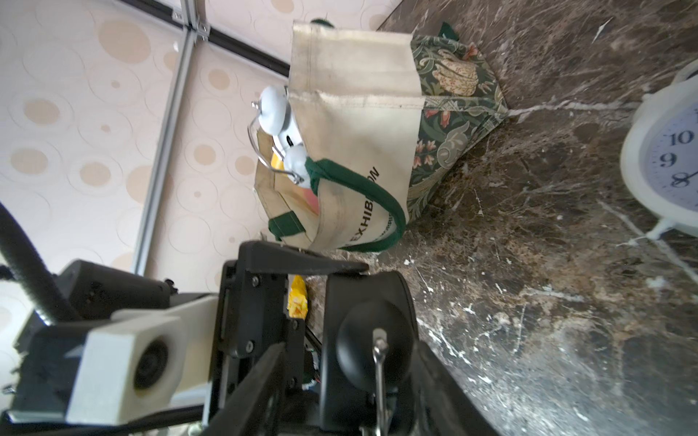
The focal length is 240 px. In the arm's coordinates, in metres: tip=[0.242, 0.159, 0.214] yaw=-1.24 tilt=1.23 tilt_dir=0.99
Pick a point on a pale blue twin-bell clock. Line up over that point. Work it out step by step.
Pale blue twin-bell clock: pixel (281, 124)
Where the gripper would land: (377, 353)
Offset right in the image ≈ -0.117 m
Offset up in the image ≈ 0.188 m
Image right, in the arm's axes = (cos(yaw), sin(yaw)) = (cos(-1.24), sin(-1.24)) = (0.325, -0.946)
Image up, in the arm's axes = (-sin(yaw), cos(yaw)) = (0.946, 0.325)
Move = offset right * image right + offset up * image up = -0.117 * (0.325, -0.946) + 0.188 * (0.946, 0.325) = (0.140, 0.172) m
Target = tip + move = (0.242, 0.159) + (0.140, 0.172) = (0.382, 0.331) m
Length of the move = sqrt(0.140^2 + 0.172^2) = 0.222 m
Lined up before moving (within 0.02 m)? 0.222 >= 0.02, so no
